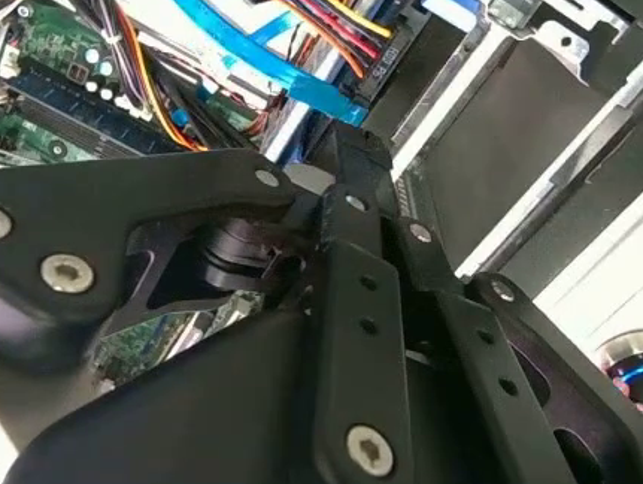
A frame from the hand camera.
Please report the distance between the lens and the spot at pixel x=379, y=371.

About 7.7 cm

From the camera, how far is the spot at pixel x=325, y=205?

About 12.2 cm

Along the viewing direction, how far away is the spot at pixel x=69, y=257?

About 7.3 cm

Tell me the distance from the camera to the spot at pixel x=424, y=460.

About 7.9 cm

